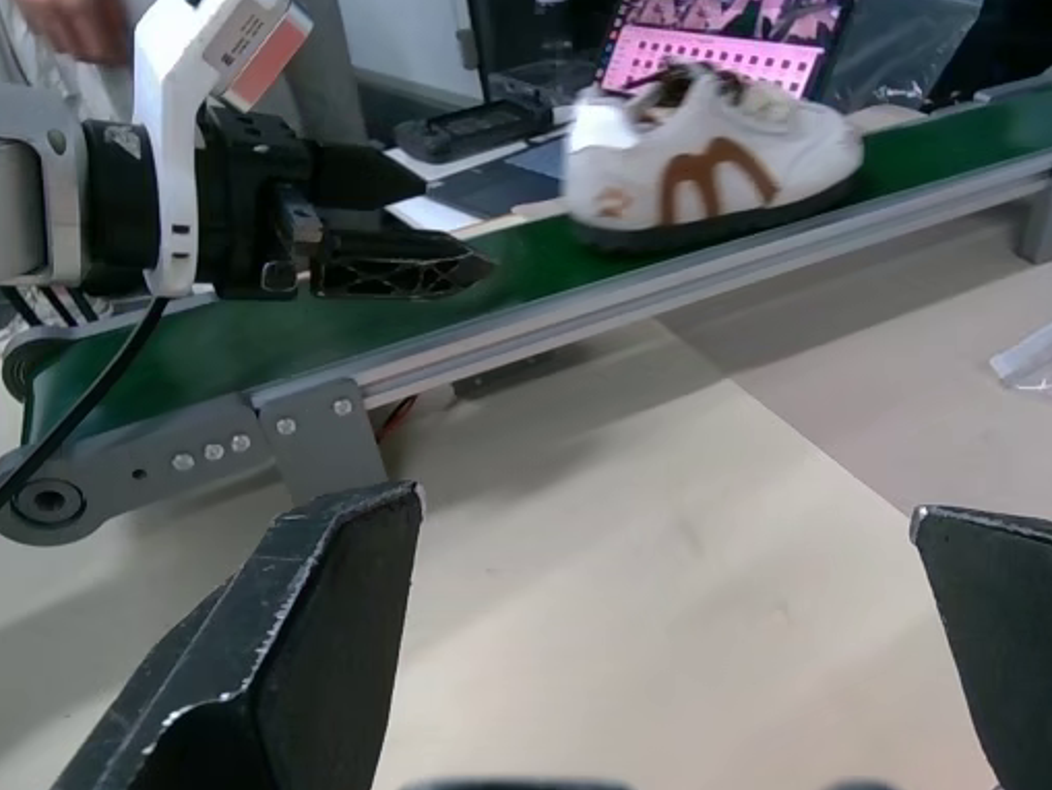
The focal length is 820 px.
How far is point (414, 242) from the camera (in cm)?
31.5
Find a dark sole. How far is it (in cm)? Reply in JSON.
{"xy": [726, 228], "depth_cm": 39.0}
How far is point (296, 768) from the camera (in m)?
0.063
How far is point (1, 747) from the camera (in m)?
0.276
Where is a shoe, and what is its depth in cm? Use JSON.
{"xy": [707, 158], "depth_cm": 36.6}
